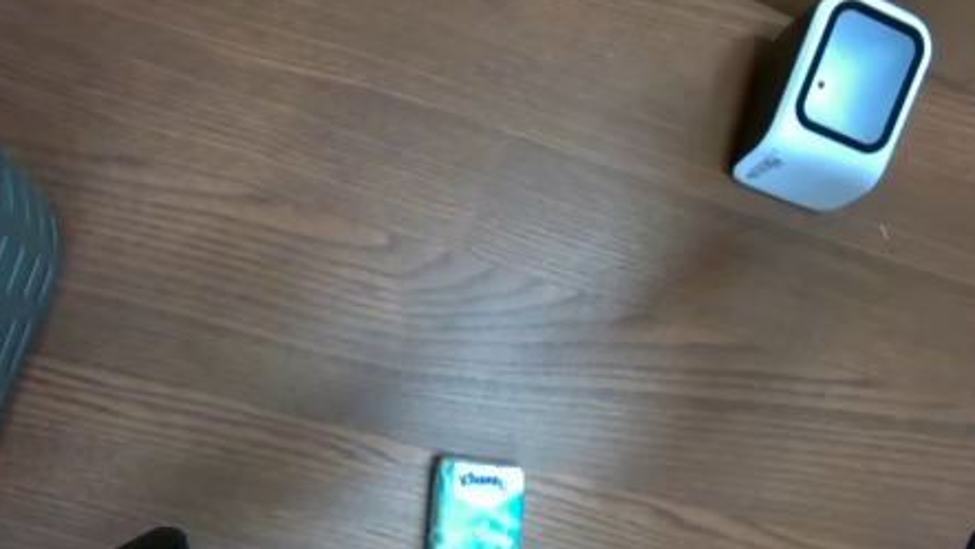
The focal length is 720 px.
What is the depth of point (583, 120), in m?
0.491
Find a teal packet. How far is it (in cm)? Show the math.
Location: (477, 512)
Endpoints: (430, 522), (520, 530)
Size in pixels = √((520 - 430)² + (530 - 522)²) = 90 px
Real size ≈ 5.3 cm
Distance from the camera = focal length × real size / size in pixels = 720 × 5.3 / 90 = 42.4 cm
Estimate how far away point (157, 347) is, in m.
0.409
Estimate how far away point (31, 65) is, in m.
0.407
